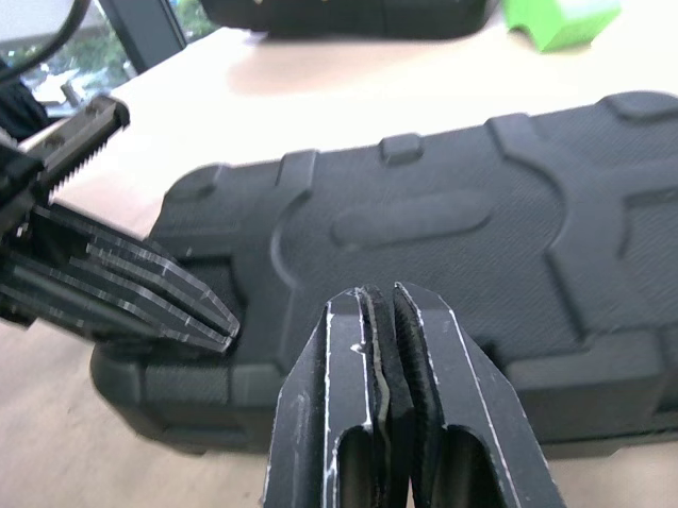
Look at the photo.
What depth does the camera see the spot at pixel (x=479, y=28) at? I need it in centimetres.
39.0

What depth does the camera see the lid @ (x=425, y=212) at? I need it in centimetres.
15.4

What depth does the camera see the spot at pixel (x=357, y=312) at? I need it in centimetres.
7.7

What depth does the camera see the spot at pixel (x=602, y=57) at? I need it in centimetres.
32.1

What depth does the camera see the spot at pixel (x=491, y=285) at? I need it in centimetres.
12.3

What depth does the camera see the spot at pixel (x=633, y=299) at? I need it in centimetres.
11.0

